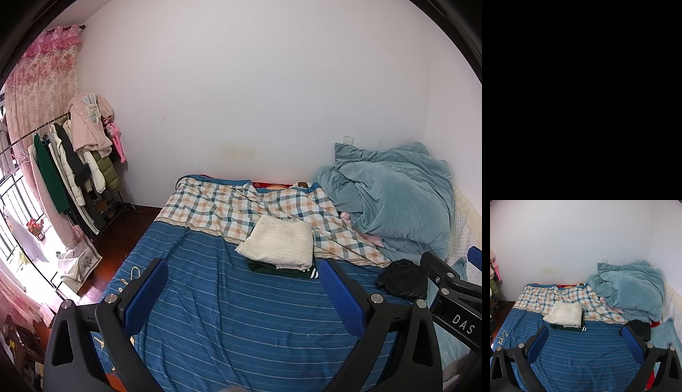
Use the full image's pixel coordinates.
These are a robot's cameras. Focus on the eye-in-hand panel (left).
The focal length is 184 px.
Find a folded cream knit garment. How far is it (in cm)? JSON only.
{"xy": [279, 247], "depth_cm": 80.2}
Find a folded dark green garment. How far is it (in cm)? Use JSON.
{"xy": [286, 272], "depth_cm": 77.7}
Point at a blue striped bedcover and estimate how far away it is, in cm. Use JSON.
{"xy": [229, 317], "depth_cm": 62.9}
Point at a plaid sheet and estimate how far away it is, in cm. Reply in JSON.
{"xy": [229, 208], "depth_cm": 115.9}
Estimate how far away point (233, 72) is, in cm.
97.1
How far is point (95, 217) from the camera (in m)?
1.20
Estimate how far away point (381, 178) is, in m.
0.77
